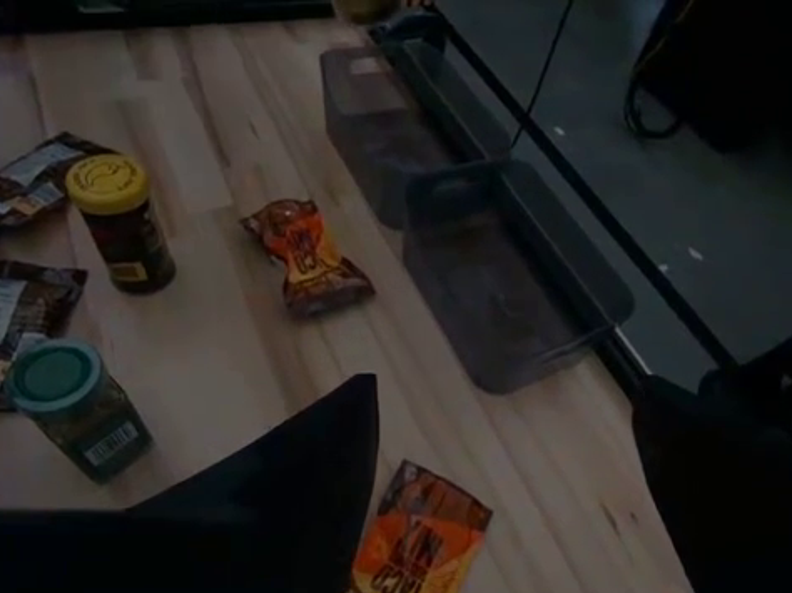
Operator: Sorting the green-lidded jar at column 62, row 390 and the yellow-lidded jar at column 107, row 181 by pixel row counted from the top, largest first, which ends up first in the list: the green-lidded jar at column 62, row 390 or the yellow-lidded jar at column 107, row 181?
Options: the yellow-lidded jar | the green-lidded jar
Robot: the green-lidded jar
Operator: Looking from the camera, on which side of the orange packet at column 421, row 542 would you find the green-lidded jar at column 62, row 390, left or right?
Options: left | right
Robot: left
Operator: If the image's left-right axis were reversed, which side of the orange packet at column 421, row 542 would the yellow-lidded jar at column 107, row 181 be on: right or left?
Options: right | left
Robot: right
